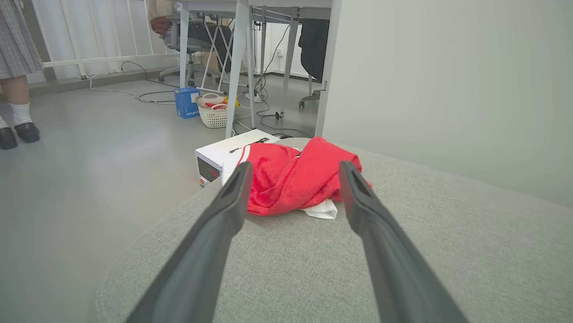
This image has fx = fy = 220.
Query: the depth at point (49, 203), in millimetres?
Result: I'd say 838 mm.
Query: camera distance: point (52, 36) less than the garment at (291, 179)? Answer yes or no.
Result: No.
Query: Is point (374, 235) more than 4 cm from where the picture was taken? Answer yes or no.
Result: Yes.
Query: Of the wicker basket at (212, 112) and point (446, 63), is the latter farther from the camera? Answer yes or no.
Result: No.
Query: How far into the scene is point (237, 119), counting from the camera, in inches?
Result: I'd say 64.4 in.
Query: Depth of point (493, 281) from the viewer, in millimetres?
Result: 228 mm from the camera.
